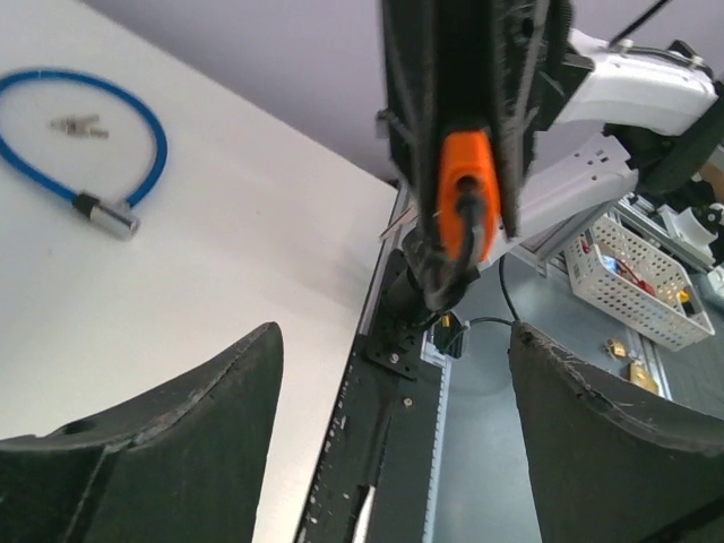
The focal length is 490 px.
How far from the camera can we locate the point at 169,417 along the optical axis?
0.264 feet

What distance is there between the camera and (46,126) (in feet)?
1.841

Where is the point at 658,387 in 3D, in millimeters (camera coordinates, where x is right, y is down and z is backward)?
(517, 202, -800)

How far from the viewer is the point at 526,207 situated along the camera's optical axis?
1.625 feet

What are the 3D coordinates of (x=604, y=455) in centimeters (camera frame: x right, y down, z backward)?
(3.9, 3.0, -7.5)

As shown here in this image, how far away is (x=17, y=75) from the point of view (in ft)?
1.898

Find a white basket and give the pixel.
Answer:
(644, 283)

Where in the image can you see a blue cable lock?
(66, 137)

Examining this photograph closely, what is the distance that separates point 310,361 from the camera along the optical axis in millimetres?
533

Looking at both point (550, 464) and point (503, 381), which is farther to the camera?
point (503, 381)

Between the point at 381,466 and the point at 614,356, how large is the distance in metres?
0.524

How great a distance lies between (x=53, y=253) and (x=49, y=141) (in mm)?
152

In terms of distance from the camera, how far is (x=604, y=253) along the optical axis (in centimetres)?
100.4

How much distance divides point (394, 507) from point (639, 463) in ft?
1.492

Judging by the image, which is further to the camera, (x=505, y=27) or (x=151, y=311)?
(x=151, y=311)

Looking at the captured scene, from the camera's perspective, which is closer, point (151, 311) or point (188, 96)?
point (151, 311)

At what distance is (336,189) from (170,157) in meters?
0.231

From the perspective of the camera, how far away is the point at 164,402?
0.290 feet

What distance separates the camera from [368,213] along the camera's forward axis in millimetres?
735
